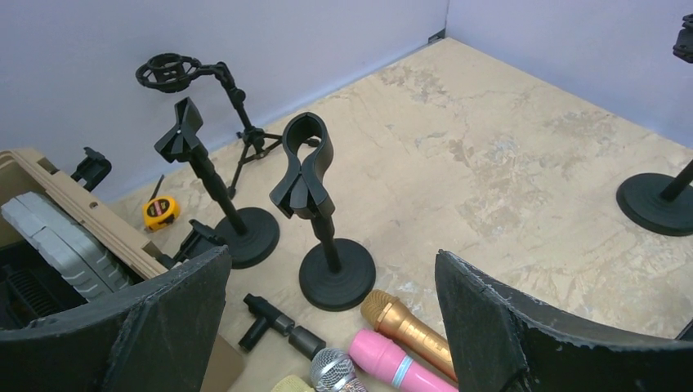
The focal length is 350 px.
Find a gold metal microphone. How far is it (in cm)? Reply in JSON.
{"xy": [386, 314], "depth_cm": 41.5}
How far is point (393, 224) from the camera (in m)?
0.550
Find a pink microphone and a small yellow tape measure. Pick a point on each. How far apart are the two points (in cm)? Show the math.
Pink microphone: at (376, 354), depth ≈ 39.2 cm
Small yellow tape measure: at (162, 207), depth ≈ 60.1 cm
Difference across the image ≈ 38.8 cm
Depth difference = 60.1 − 39.2 = 20.9 cm
Total distance = √(difference across the image² + depth difference²) = √(38.8² + 20.9²) = 44.1 cm
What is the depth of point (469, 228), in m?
0.530
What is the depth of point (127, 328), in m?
0.077
